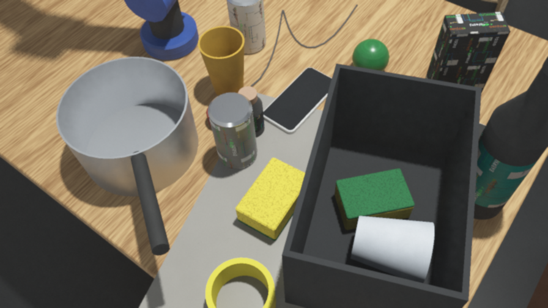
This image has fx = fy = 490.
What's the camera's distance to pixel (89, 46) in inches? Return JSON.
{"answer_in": 39.1}
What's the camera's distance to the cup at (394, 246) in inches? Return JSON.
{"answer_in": 25.3}
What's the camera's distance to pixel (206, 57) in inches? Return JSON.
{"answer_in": 31.8}
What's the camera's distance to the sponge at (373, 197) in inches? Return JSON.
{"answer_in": 28.5}
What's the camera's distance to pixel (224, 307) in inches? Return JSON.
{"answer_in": 27.0}
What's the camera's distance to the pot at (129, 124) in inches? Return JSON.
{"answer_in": 34.3}
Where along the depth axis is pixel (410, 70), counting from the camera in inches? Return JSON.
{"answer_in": 36.2}
